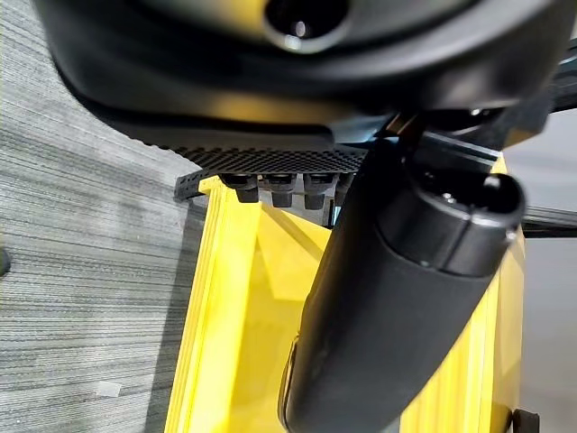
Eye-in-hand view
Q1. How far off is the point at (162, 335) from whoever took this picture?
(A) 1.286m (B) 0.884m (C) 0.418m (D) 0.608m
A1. (D)

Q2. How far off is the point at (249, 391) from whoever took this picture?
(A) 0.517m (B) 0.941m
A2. (A)

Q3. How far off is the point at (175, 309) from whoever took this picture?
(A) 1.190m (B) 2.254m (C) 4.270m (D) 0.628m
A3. (D)

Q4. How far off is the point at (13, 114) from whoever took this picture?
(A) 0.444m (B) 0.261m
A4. (A)

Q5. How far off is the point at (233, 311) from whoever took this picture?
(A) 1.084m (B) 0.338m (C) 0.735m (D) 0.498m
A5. (D)

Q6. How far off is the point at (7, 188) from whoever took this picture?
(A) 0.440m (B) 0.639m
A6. (A)

